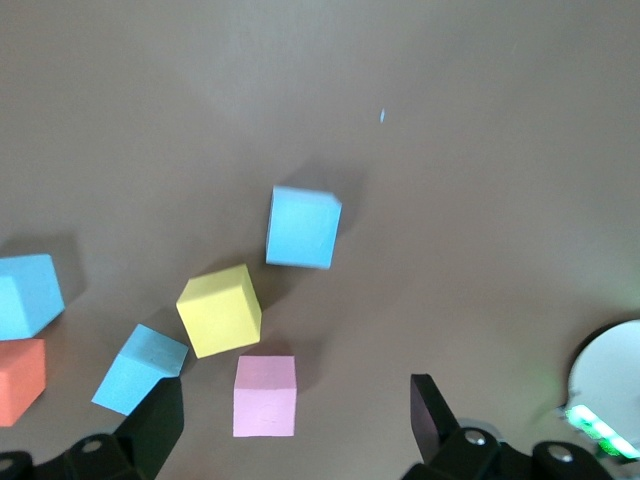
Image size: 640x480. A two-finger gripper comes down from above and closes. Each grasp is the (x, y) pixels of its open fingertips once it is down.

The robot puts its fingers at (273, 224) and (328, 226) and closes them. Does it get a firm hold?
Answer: No

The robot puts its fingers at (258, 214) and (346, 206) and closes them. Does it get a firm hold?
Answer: Yes

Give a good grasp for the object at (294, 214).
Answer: [[258, 221], [341, 229]]

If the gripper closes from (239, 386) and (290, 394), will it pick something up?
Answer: No

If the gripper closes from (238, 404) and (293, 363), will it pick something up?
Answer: No

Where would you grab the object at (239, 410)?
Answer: [[225, 394], [303, 393]]

